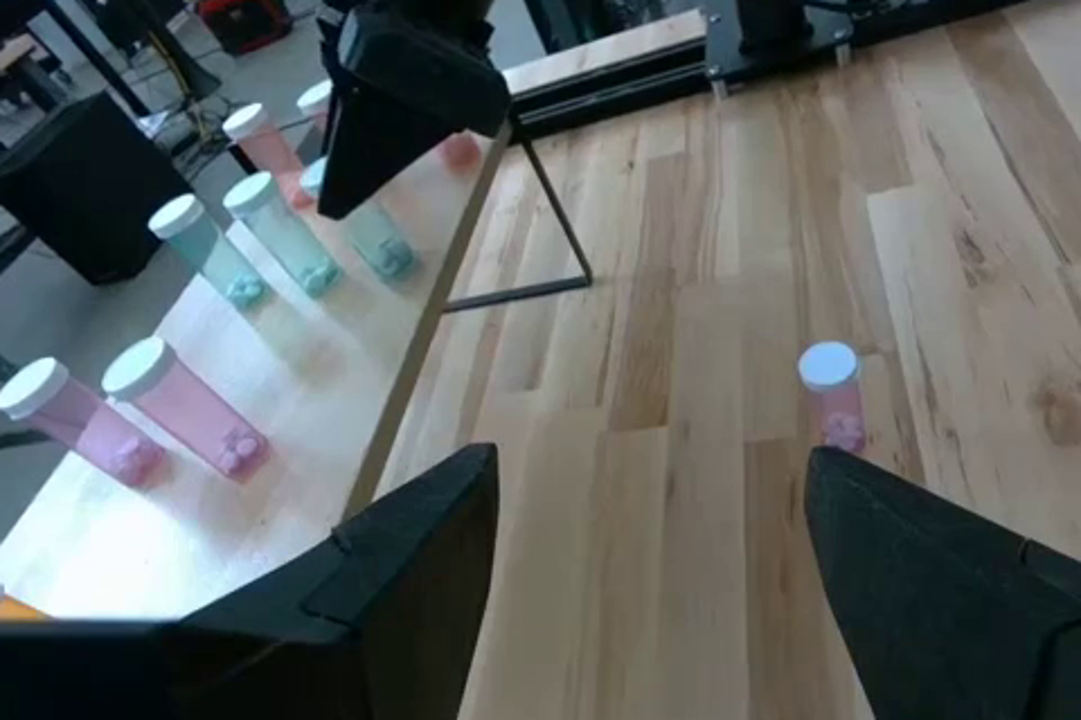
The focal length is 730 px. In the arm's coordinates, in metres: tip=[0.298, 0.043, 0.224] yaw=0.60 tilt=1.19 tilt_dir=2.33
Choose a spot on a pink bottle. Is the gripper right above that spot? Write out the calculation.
Pink bottle: at (152, 381)
Where the gripper would land: below the picture
Offset right in the picture ≈ -0.206 m
Offset up in the picture ≈ 0.125 m
Picture right, in the arm's axes = (cos(yaw), sin(yaw)) = (cos(0.60), sin(0.60)) = (0.825, 0.565)
Picture up, in the arm's axes = (-sin(yaw), cos(yaw)) = (-0.565, 0.825)
Move = offset right × picture right + offset up × picture up = -0.206 × (0.825, 0.565) + 0.125 × (-0.565, 0.825) = (-0.241, -0.013) m
New position = tip + move = (0.298, 0.043) + (-0.241, -0.013) = (0.057, 0.030) m
Distance to move = √((-0.241)² + (-0.013)²) = 0.241 m
Lined up (within 0.02 m)? 0.241 ≥ 0.02, so no
